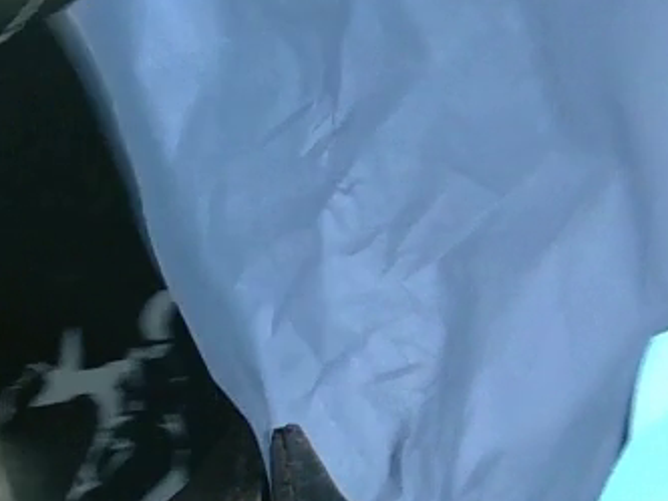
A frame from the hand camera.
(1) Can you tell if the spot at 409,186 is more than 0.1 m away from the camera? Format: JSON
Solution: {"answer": true}
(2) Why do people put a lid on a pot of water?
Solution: so it boils faster
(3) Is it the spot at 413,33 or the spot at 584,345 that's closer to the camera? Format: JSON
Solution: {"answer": "spot at 413,33"}
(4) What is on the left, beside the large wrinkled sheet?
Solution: a dark area with pale markings
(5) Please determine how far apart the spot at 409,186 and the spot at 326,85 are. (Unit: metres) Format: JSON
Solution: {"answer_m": 0.033}
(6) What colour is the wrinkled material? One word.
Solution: Blue
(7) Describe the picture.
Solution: A close-up of a large, creased, thin sheet of material, with a dark area with pale markings on the left and a bright patch at the lower right.
